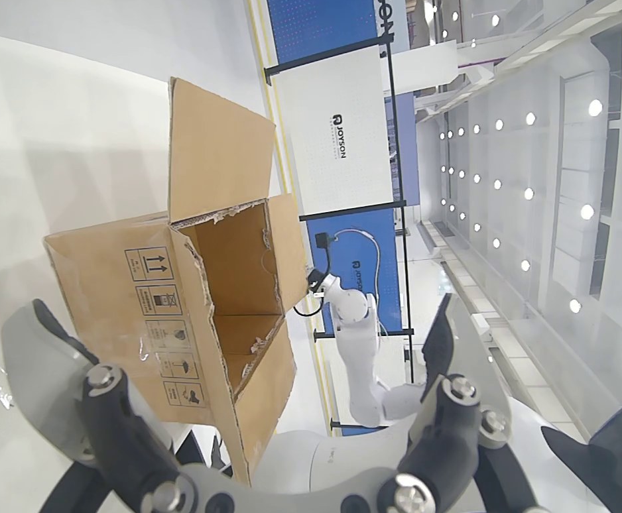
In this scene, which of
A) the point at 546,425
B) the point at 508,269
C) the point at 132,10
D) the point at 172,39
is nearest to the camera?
the point at 546,425

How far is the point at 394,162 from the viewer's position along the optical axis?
10.245 feet

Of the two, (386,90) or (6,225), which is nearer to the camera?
(6,225)

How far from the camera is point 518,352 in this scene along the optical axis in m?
5.939

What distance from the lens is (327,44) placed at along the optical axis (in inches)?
114.26

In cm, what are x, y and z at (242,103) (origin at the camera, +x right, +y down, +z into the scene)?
(-52.2, -116.0, 246.9)

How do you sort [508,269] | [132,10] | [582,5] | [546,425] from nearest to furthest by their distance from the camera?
[546,425], [132,10], [582,5], [508,269]

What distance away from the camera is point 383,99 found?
297.8cm

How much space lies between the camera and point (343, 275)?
3.532 metres

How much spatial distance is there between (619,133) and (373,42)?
3987mm

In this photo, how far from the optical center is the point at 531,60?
17.489ft

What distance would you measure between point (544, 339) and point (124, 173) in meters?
6.961

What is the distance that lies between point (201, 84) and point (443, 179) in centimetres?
702.9

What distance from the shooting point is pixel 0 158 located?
0.931ft

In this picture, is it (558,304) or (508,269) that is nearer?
(558,304)

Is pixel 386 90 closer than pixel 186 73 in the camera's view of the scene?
No

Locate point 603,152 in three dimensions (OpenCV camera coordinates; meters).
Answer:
(4.105, -1.465, 4.584)

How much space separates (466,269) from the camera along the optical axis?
7405 mm

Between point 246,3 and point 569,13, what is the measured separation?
4.434 m

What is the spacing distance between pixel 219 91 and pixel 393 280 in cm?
239.2

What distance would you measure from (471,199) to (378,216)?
208.62 inches

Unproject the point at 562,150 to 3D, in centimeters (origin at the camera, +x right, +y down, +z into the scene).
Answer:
(398.2, -167.5, 522.5)

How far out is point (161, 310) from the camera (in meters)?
0.309
